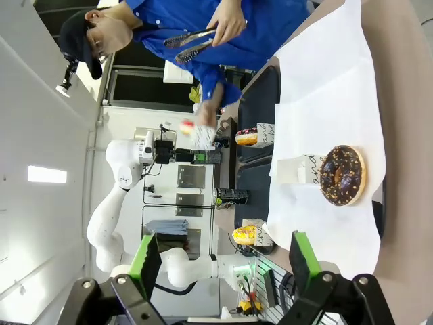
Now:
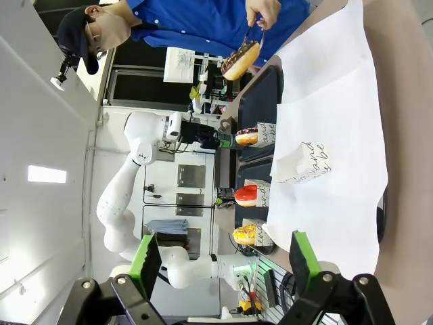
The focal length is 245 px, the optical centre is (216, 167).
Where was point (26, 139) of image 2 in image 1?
[26, 139]
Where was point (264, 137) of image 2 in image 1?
[263, 137]
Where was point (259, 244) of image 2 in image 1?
[259, 244]
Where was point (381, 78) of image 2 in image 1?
[381, 78]
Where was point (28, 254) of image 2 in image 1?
[28, 254]
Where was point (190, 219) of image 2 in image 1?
[190, 219]
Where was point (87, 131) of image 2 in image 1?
[87, 131]
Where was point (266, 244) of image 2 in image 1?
[266, 244]
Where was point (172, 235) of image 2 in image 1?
[172, 236]
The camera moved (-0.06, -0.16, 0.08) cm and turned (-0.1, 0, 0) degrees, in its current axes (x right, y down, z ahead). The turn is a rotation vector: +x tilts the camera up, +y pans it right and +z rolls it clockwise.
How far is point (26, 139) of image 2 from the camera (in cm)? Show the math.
In image 1: (26, 139)
Lens distortion: too large to triangulate
Depth by eye ~ 243.4 cm
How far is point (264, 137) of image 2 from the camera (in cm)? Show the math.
In image 1: (263, 137)
Lens distortion: small
Without the rotation = (263, 137) rotated by (0.1, 0, 0) degrees = (263, 137)
Disparity in x = 263 - 264 = -1 px, too small to triangulate
Depth by eye ~ 61.2 cm
